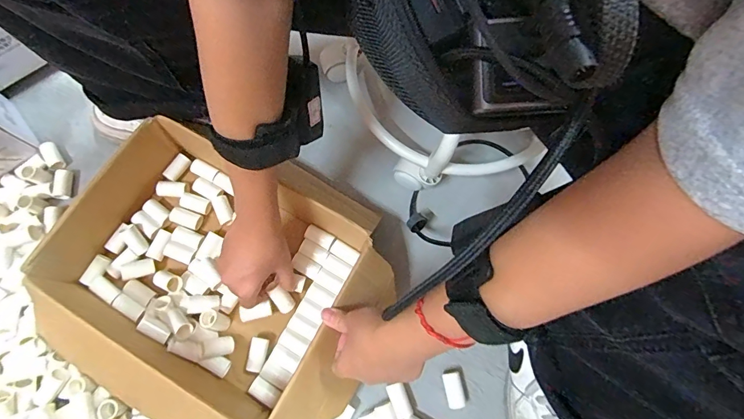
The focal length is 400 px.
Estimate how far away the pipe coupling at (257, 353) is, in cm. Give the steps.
Endpoints: (261, 337), (254, 373)
Actual span ≈ 4.1 cm
Apparent span = sqrt((261 - 254)^2 + (373 - 337)^2) = 37 px
Depth = focal length * actual span / apparent span = 400 * 4.1 / 37 = 44.3 cm
